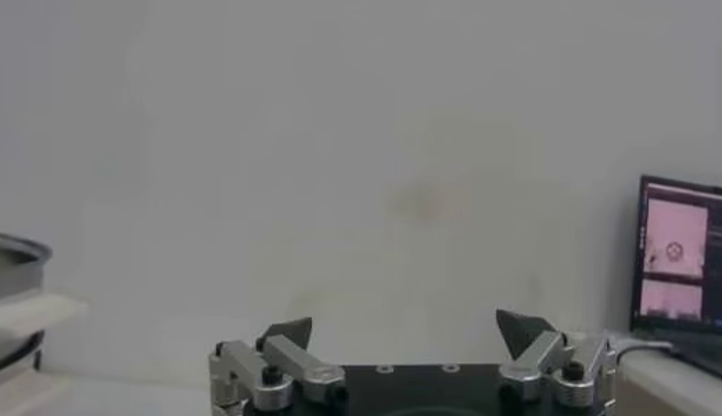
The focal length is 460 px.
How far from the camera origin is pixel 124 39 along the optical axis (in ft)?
2.301

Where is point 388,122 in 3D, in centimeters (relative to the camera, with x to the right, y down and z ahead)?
(4.4, -13.1, 70.7)

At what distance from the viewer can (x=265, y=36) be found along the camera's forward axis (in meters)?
0.698

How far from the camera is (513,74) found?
723 millimetres

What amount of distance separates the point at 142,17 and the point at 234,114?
0.200 meters

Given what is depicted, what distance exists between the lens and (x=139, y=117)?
0.700 m

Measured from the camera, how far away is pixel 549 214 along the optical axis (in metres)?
0.729

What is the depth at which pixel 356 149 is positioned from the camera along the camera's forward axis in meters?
0.703

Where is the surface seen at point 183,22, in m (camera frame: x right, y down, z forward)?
(-0.262, -0.274, 0.696)

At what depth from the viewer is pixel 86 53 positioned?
2.296ft

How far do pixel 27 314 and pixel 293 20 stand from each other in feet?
1.757

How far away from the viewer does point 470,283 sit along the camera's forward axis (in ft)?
2.353

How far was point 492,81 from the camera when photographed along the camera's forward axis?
720mm

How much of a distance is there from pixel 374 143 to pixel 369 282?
213mm

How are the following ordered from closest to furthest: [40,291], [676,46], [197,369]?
[40,291] → [197,369] → [676,46]

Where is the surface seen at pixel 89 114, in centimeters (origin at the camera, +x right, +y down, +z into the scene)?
(-40.0, -13.8, 69.7)

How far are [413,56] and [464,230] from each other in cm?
28.4

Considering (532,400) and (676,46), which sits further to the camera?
(676,46)

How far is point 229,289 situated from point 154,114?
28.3 centimetres

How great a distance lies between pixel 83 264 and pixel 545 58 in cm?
77.2

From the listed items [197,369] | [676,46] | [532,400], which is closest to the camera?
[532,400]

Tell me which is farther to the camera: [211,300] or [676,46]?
[676,46]

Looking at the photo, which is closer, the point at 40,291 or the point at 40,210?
the point at 40,291
